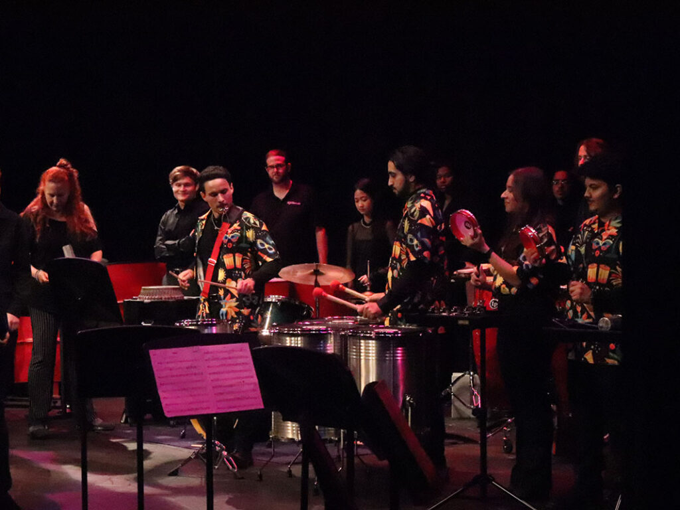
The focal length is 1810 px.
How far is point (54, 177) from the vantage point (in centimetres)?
1246

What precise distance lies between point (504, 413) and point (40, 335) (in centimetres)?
351

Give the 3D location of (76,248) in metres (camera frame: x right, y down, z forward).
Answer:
(-1.85, -0.04, 12.68)

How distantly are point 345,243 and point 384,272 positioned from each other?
8.31 ft

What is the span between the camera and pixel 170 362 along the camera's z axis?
626 centimetres

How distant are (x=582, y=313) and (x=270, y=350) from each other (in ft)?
7.59

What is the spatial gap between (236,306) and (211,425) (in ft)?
13.2

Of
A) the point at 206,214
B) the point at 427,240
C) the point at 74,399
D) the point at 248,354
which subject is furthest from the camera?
the point at 74,399

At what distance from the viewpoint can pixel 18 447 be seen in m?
11.9

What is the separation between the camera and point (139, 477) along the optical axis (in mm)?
7121

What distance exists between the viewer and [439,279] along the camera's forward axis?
32.1 feet

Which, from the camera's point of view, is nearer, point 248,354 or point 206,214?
point 248,354

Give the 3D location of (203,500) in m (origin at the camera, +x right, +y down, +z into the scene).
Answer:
(-0.70, 1.26, 9.27)

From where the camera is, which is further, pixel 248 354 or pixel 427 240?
pixel 427 240

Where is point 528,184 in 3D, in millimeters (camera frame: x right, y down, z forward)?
(929, -348, 8883)

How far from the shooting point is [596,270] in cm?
792

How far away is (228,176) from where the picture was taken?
1108 cm

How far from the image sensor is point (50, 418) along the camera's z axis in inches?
525

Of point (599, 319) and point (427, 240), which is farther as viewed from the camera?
point (427, 240)

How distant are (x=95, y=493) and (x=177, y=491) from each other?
432 millimetres

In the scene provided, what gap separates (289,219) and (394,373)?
6.24 m

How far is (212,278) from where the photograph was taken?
11.0 m

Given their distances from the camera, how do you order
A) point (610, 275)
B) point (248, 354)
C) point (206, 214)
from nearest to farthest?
point (248, 354) < point (610, 275) < point (206, 214)
